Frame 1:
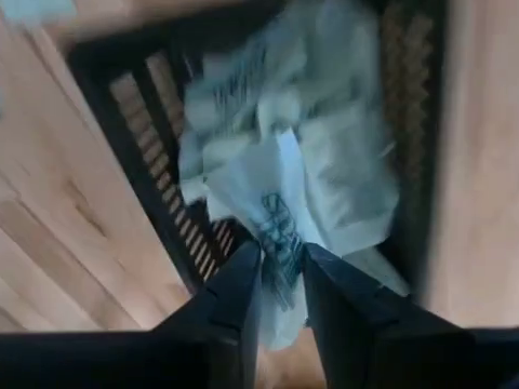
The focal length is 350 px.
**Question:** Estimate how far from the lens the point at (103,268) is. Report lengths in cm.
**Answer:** 26.8

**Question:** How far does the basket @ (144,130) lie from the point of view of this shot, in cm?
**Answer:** 14.3

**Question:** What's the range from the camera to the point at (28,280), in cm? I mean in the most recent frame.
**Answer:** 29.2

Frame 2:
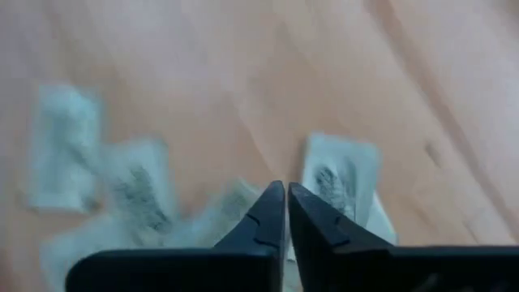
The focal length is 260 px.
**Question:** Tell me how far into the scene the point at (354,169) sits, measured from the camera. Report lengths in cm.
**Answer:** 12.9

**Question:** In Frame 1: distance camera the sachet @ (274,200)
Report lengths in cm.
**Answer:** 10.9

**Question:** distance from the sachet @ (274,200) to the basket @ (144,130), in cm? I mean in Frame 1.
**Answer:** 6.8

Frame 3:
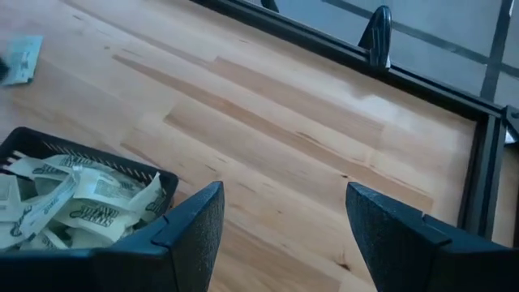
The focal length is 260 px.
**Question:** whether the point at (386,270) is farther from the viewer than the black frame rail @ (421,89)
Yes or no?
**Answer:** No.

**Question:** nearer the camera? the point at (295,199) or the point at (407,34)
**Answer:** point at (295,199)

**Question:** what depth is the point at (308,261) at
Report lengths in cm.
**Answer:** 24.7

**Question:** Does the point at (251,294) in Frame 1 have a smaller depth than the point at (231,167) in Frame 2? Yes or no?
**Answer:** Yes.

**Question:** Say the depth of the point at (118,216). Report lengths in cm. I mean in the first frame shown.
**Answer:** 23.1

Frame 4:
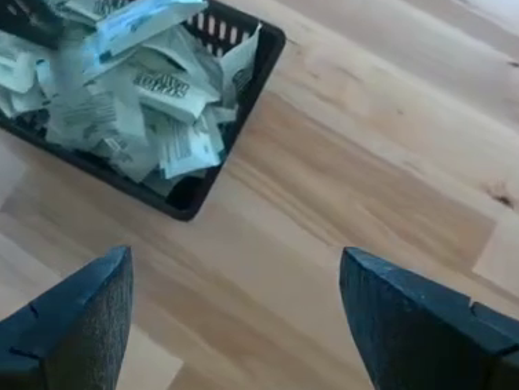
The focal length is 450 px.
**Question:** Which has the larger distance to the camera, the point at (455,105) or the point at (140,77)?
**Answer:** point at (455,105)

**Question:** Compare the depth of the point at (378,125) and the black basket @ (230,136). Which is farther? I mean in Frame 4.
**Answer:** point at (378,125)

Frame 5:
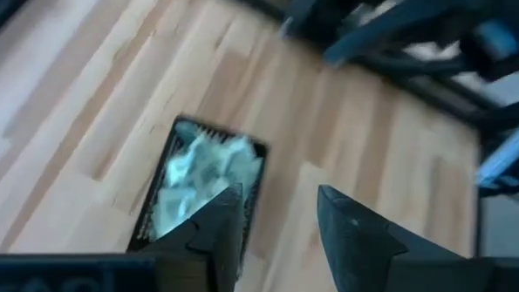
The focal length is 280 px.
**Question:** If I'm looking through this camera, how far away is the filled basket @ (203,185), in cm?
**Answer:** 28.4

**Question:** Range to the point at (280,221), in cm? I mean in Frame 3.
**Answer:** 26.1

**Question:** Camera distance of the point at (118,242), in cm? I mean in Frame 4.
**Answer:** 26.1

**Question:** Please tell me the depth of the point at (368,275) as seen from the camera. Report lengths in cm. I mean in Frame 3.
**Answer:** 24.4

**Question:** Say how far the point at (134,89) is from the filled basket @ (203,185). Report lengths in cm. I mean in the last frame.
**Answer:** 16.0

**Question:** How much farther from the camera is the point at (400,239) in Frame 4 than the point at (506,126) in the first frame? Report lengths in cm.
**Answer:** 11.3

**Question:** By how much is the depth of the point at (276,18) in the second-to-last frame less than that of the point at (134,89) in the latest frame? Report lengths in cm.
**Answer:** 5.3

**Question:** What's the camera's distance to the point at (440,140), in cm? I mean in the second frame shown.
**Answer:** 12.9

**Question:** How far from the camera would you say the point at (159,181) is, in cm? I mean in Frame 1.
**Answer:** 15.4

